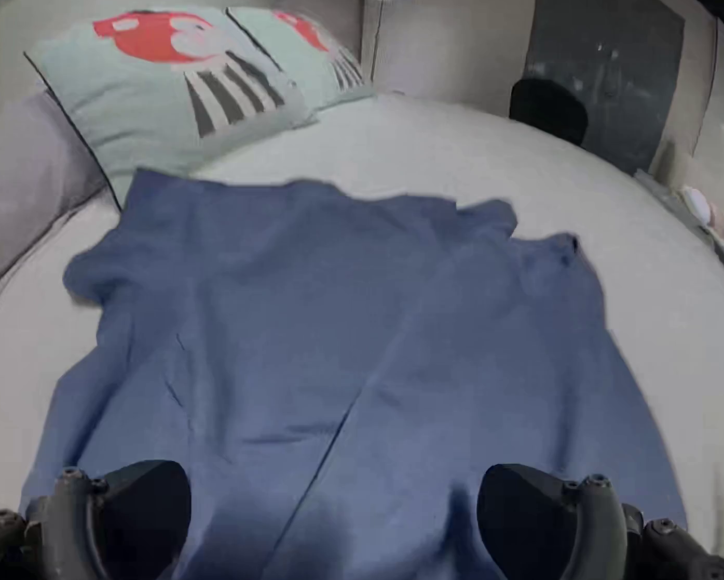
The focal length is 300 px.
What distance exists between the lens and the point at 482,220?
25.0 centimetres

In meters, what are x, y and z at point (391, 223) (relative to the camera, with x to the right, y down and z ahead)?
(0.024, -0.054, 0.237)

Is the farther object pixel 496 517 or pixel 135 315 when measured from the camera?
pixel 135 315

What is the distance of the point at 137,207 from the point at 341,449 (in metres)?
0.295

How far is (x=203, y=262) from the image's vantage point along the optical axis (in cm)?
19.1

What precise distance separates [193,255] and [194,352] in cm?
8.6

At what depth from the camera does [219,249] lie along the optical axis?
7.87 inches

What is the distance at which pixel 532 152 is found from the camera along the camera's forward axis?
566 mm

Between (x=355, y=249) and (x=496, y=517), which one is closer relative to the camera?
(x=496, y=517)

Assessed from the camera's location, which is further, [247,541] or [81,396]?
[81,396]

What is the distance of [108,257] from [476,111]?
1.168 m

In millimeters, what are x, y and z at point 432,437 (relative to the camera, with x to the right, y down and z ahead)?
(33, 66, 120)

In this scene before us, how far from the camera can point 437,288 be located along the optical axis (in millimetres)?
183

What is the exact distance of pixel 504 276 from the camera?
194mm

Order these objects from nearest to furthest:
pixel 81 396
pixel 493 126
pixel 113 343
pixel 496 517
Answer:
pixel 496 517 → pixel 81 396 → pixel 113 343 → pixel 493 126

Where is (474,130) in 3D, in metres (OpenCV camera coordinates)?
(0.268, -0.381, 0.612)

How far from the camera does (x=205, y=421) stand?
11.6 cm

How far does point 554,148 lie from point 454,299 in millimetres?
855

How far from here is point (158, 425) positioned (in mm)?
103

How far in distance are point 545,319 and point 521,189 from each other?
25.9cm

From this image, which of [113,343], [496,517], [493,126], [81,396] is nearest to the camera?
[496,517]

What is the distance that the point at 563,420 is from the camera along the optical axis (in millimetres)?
126

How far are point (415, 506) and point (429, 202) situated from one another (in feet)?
0.786
